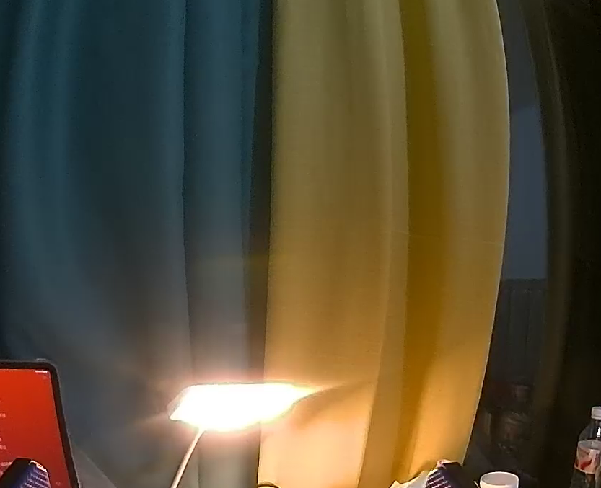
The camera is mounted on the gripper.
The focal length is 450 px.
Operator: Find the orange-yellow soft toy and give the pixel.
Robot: I don't see any orange-yellow soft toy in this image.
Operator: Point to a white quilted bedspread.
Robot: This image doesn't seem to have a white quilted bedspread in it.
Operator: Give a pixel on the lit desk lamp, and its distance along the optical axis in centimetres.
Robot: (235, 410), 41.2 centimetres
